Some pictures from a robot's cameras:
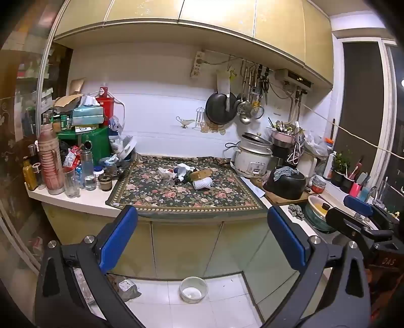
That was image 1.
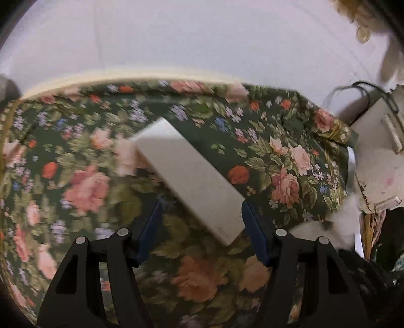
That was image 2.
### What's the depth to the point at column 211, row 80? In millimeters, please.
194 millimeters.

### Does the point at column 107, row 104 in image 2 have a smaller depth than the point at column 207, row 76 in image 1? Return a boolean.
True

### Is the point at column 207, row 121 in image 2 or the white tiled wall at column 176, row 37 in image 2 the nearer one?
The white tiled wall at column 176, row 37 in image 2.

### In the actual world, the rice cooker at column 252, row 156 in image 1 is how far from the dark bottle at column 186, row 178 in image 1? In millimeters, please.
439 millimeters.

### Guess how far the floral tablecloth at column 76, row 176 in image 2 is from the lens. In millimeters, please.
140 millimeters.

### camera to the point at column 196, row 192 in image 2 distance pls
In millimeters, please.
150 millimeters.

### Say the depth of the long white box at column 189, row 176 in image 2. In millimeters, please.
155 millimeters.

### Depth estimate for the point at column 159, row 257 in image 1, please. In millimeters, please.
735 millimeters.

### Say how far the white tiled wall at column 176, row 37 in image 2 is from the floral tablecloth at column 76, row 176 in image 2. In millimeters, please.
206 millimeters.

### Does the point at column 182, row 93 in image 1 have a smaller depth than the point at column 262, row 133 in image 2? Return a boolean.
False

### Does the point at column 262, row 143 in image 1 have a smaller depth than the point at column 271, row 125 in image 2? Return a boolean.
False

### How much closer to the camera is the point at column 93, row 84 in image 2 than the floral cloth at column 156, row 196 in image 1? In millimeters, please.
519 millimeters.

